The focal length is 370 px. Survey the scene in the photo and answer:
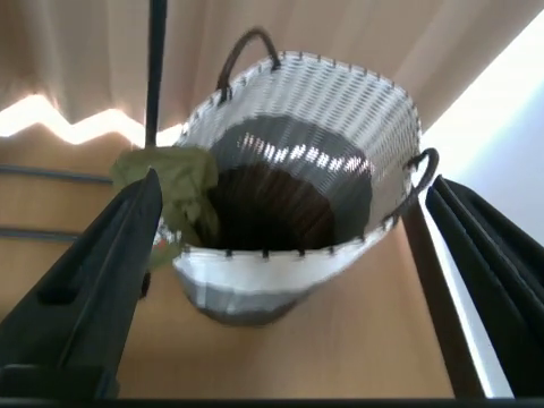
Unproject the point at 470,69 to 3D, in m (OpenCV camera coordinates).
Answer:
(0.449, -0.303, 0.823)

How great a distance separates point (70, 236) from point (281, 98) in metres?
0.543

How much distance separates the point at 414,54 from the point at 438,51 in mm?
50

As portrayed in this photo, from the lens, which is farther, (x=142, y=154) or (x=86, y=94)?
(x=86, y=94)

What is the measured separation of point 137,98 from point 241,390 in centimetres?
67.7

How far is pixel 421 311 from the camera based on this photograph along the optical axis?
973 mm

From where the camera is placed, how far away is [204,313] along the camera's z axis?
2.583ft

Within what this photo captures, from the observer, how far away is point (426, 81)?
2.796 ft

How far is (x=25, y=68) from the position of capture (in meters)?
0.767

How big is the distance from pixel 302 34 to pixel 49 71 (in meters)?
0.545

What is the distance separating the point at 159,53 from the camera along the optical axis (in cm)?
54.2

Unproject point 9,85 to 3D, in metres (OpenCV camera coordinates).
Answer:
(-0.585, -0.264, 0.807)

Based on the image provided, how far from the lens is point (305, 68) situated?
622mm

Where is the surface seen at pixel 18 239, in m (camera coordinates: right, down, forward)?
(-0.530, 0.075, 0.761)

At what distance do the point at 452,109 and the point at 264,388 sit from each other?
2.602 ft

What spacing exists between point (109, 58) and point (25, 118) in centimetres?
30.1

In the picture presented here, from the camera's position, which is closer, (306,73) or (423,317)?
(306,73)

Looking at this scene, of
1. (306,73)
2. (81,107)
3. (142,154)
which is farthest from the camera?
(81,107)

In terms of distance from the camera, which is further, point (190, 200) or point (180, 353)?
point (180, 353)

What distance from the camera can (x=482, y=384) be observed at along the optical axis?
83.8 cm

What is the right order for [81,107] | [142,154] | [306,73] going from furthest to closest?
1. [81,107]
2. [306,73]
3. [142,154]

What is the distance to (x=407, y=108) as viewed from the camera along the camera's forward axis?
24.15 inches

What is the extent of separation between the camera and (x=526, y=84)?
2.452ft
